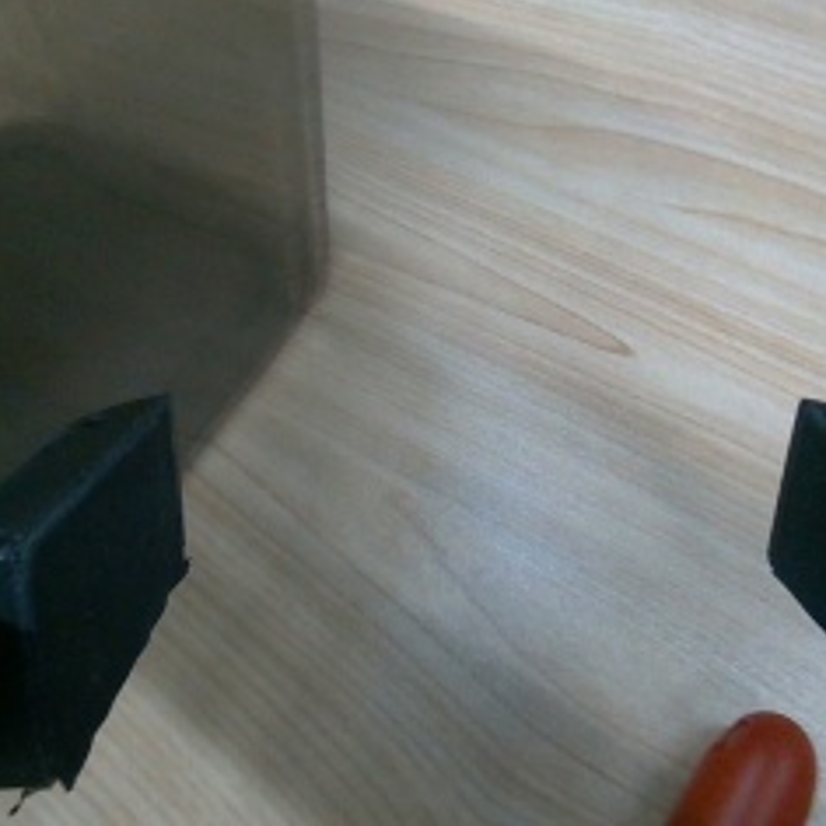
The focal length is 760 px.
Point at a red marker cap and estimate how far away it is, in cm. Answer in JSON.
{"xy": [750, 775], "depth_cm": 11.4}
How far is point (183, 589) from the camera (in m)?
0.148
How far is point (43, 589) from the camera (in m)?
0.062
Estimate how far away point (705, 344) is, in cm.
17.0
